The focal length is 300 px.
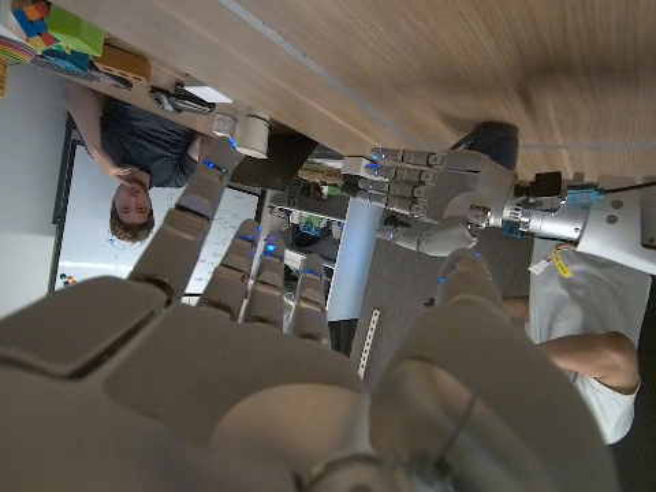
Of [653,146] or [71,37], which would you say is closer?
[653,146]

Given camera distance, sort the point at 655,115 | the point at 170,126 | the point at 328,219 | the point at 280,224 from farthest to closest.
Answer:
the point at 280,224
the point at 328,219
the point at 170,126
the point at 655,115

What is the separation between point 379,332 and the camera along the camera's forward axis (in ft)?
6.250

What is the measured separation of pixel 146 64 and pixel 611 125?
2.741 feet

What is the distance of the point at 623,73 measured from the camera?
296mm

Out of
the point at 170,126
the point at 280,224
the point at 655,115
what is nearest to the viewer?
the point at 655,115

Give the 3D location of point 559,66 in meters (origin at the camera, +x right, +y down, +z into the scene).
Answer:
(0.228, -0.163, 0.307)

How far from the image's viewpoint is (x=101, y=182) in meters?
1.658

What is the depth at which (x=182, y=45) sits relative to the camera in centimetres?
45.2

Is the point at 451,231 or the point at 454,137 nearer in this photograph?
the point at 451,231

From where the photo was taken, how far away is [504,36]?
0.286 m

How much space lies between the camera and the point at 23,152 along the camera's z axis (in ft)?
5.212

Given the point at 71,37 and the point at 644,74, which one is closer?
the point at 644,74

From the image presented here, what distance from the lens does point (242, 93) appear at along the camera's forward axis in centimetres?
58.3

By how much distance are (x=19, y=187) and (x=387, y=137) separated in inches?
79.96

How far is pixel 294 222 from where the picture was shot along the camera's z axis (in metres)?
2.372

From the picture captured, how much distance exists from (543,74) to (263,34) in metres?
0.316

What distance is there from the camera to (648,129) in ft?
1.237

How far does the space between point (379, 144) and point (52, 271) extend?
1.857m

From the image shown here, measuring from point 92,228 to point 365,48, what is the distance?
1.894 meters

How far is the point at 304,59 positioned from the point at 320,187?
6.222ft

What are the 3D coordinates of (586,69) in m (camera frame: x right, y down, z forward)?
(0.250, -0.158, 0.302)

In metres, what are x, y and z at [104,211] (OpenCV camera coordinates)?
(-1.264, -0.180, 1.690)
